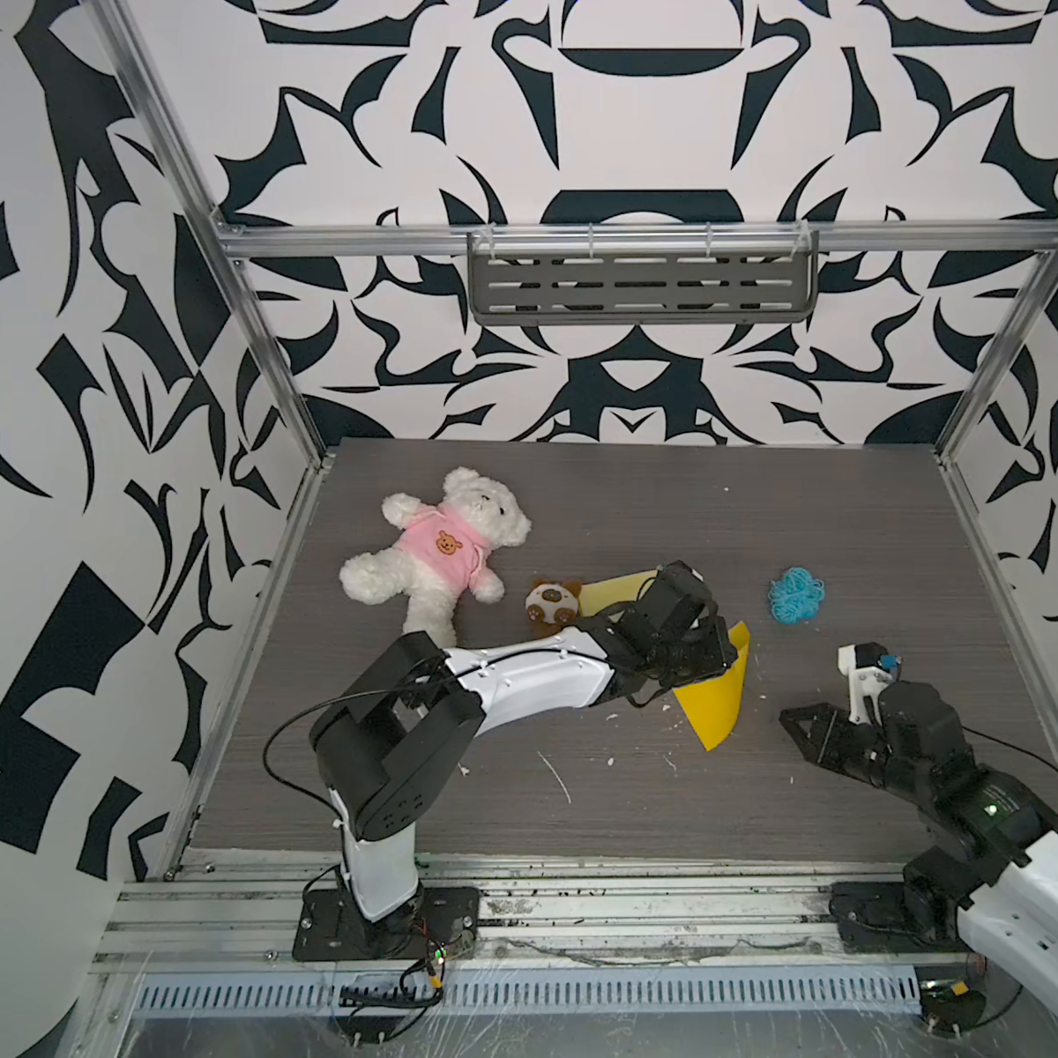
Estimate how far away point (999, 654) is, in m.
0.982
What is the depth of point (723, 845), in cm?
81.2
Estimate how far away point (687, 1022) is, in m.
0.699
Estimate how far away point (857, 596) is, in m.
1.020
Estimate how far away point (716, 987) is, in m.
0.720
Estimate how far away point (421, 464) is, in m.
1.228
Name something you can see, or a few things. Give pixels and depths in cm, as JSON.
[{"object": "turquoise yarn ball", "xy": [795, 597], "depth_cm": 99.9}, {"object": "white perforated cable duct", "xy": [152, 994], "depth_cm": 71.1}]
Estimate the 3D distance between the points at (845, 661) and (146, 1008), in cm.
83.8
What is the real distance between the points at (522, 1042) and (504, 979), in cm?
5.9
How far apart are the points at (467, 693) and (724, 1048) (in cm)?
51.3
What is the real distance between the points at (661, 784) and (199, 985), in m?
0.550
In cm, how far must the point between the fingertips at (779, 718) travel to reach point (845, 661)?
11.0
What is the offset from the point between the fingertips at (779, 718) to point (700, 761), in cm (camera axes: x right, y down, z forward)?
-8.6, 7.6, 6.9
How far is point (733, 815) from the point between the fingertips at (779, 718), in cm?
14.3
